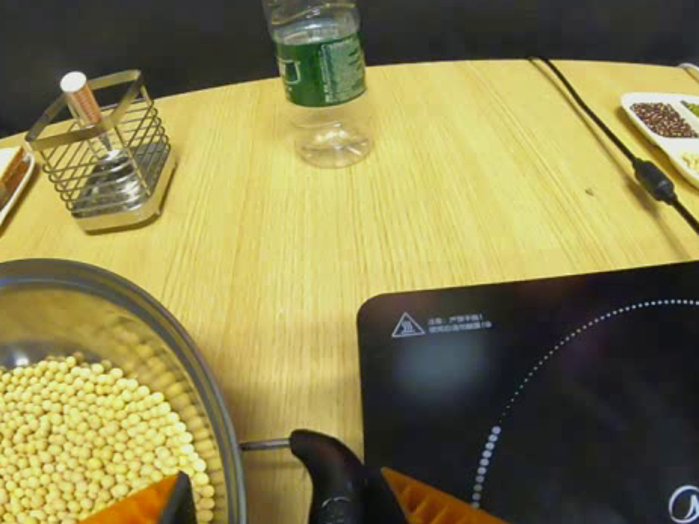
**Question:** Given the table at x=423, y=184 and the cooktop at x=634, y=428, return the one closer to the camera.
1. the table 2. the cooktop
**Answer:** 2

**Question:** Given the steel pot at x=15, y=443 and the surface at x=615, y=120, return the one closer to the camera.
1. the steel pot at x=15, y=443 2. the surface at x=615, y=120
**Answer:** 1

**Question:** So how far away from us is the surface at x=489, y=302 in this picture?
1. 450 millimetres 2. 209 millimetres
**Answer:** 2

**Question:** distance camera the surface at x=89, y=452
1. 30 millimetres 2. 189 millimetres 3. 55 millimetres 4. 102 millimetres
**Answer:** 2

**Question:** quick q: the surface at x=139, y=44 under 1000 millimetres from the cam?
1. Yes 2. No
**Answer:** 1

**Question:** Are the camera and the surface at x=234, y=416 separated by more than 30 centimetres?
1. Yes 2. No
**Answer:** 2

